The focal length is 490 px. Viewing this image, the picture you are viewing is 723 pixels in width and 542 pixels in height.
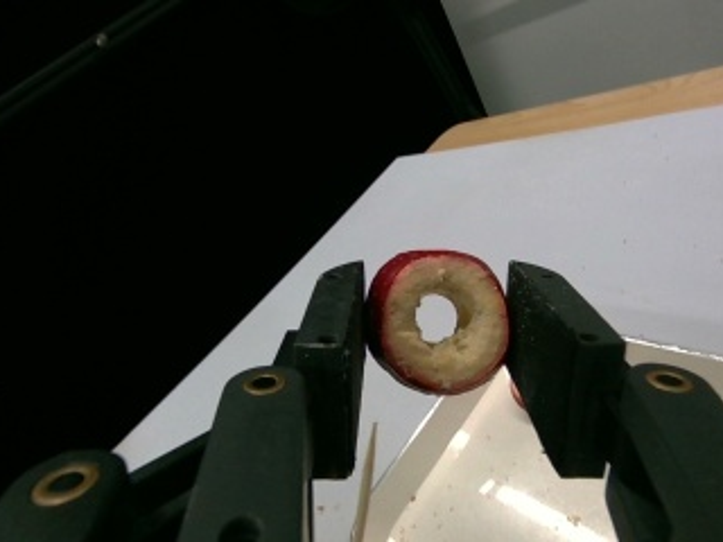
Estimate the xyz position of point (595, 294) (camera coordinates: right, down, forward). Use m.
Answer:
(0.130, 0.013, 0.265)

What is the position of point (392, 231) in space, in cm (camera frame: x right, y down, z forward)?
(3.1, -3.9, 48.5)

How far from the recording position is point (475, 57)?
1589mm

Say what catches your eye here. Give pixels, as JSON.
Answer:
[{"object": "cored fruit ring", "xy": [437, 319]}]

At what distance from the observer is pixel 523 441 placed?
223 mm

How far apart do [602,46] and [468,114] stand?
1.352 ft

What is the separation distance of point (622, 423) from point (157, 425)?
0.492 metres

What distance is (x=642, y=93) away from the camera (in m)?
0.421

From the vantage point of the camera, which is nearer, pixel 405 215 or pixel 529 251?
pixel 529 251

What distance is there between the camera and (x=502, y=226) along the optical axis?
0.372 meters

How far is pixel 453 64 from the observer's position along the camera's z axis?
4.831 feet

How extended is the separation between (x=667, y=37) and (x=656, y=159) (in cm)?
122.9

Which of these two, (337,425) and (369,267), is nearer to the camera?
(337,425)

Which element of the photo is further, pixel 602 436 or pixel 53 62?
pixel 53 62

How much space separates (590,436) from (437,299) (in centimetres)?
28.6

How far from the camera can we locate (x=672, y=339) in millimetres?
216

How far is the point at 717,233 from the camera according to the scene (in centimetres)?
24.3

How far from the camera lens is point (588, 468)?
7.1 centimetres
